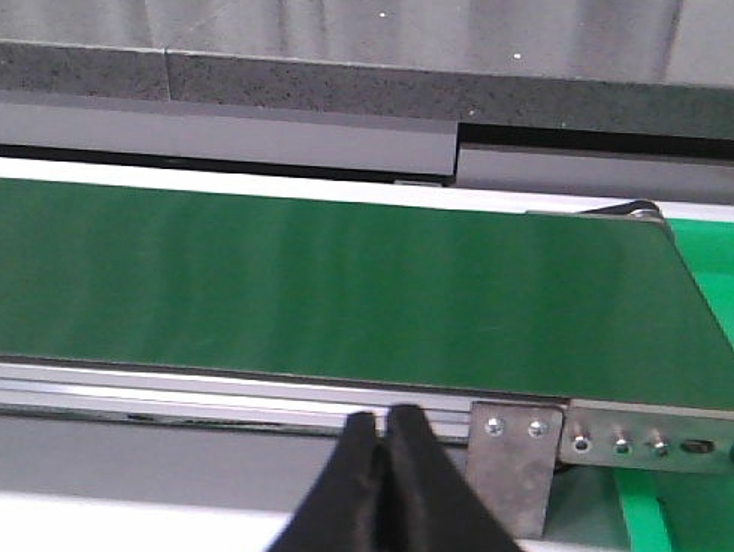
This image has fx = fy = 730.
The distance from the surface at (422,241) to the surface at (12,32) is 15.3 inches.
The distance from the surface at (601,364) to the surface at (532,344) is 1.1 inches.
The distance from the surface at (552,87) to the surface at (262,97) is 8.3 inches.
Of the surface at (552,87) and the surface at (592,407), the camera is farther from the surface at (552,87).
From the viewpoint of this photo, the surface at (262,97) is 21.5 inches away.
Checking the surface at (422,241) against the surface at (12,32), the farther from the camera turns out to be the surface at (12,32).
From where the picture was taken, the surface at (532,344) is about 11.6 inches away.
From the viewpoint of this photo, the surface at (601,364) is 11.3 inches away.
